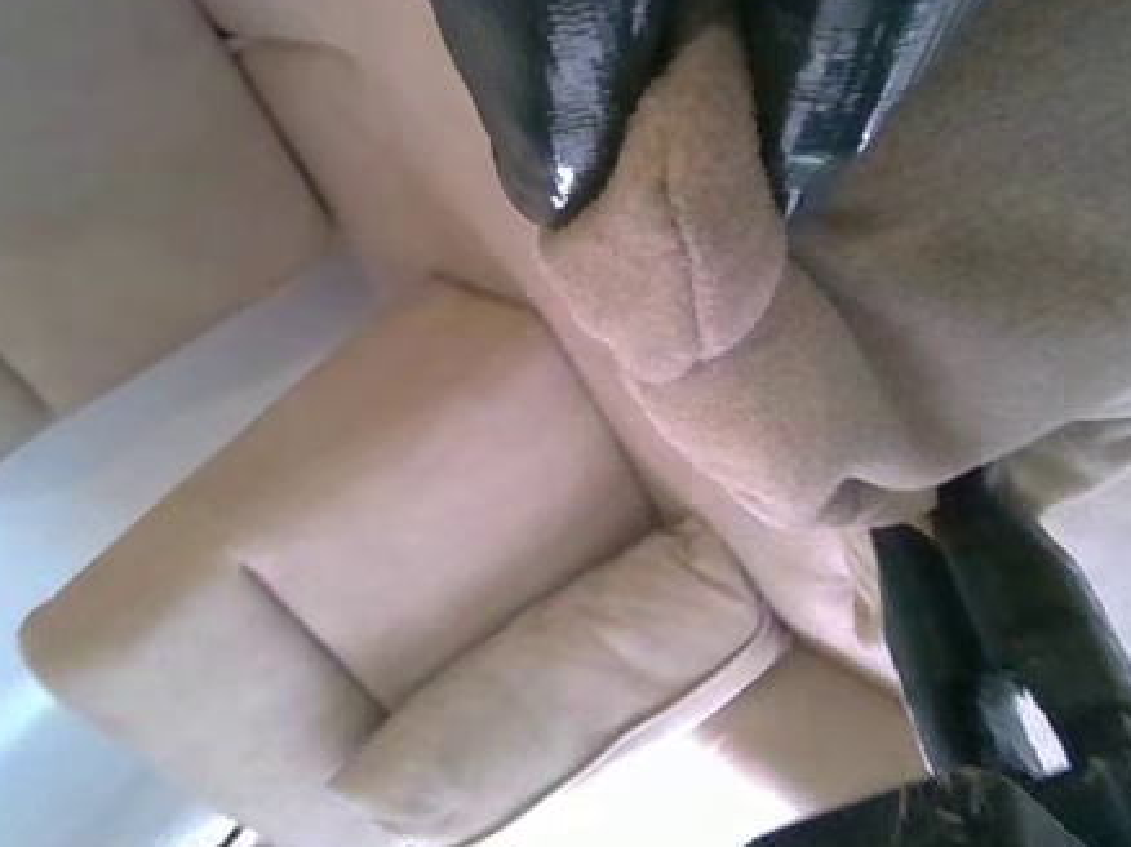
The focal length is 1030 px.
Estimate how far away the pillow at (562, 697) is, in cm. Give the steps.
True size ≈ 46.5 cm
Edges: (372, 817), (744, 584)
Size in the image = sqrt((744 - 372)^2 + (817 - 584)^2) = 439 px
Depth = focal length * true size / size in the image = 1030 * 46.5 / 439 = 109.1 cm
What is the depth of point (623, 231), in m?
0.074
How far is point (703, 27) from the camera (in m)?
0.070
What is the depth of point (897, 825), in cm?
12.1
